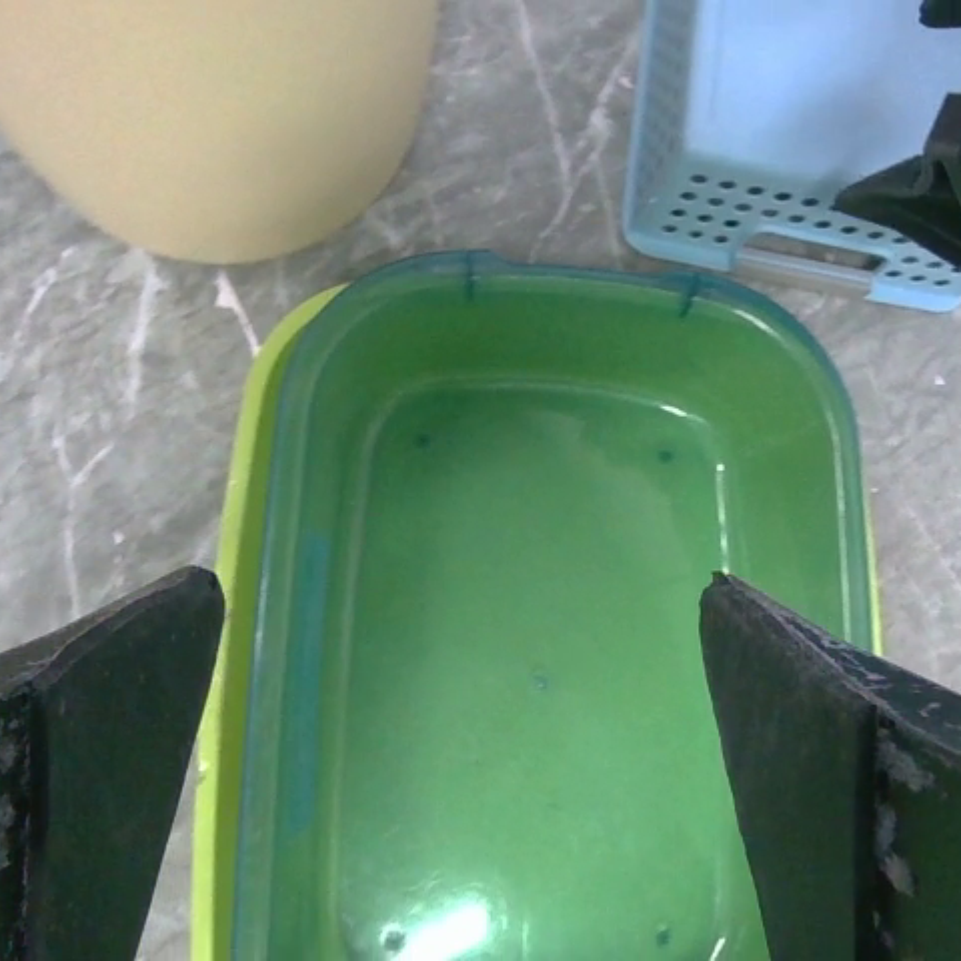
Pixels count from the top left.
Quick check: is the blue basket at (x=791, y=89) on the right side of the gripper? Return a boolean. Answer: True
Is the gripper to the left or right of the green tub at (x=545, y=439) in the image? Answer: Left
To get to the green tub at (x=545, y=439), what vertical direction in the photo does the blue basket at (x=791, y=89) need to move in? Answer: Down
